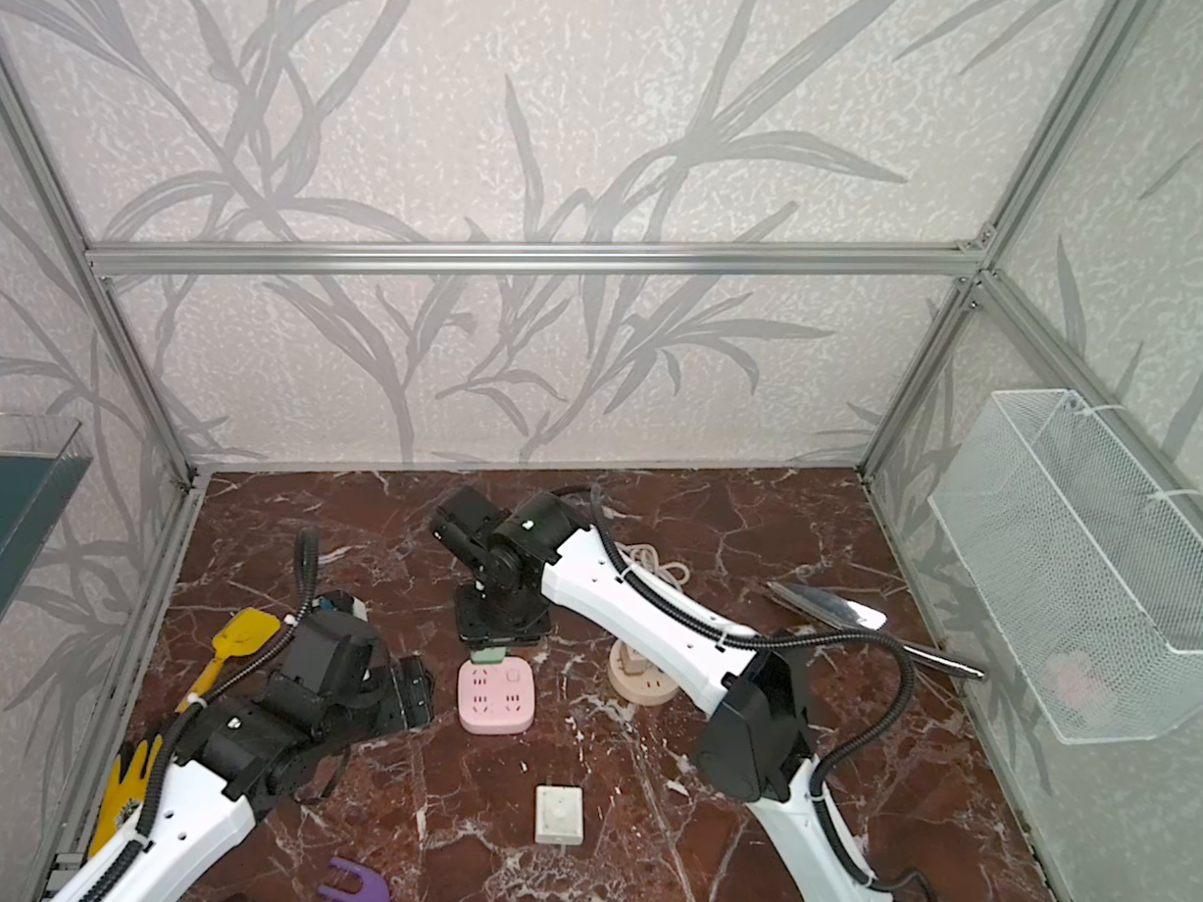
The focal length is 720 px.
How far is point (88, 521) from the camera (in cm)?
101.8
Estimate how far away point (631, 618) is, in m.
0.589
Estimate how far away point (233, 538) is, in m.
1.147
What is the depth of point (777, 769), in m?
0.590
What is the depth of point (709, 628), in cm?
57.1
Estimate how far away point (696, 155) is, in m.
0.894
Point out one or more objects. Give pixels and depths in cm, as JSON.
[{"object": "white USB charger plug", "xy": [558, 812], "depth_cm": 84.4}]
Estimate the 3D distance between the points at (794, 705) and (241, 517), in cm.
90.5
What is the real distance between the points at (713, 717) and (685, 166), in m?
0.697
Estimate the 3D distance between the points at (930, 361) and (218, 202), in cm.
103.5
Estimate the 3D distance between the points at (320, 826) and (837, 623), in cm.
75.4
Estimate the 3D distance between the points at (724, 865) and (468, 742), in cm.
33.4
